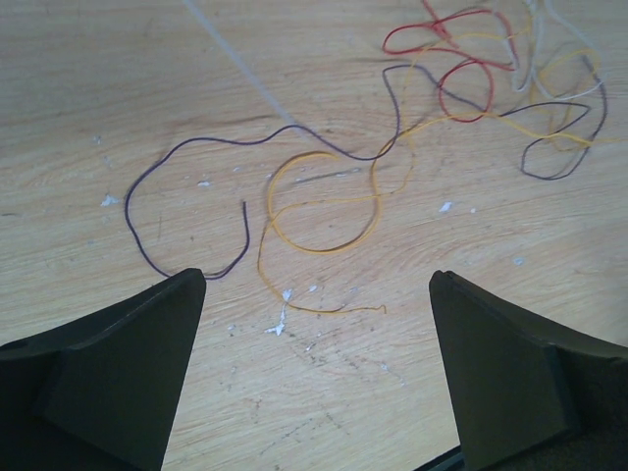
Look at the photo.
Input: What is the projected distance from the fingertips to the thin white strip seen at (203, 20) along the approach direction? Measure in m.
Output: 0.232 m.
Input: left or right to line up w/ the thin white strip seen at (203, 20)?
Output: Left.
